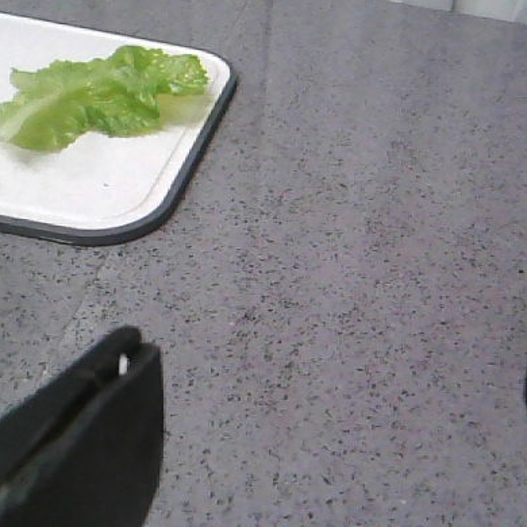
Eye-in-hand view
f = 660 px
Operator: Within the frame, could more equal-width items be lined up side by side to the left of the crinkled green lettuce than to its right?
Robot: no
Operator: Which answer, right or left, is the true side of the gripper where the crinkled green lettuce sits in the camera view?
Robot: left
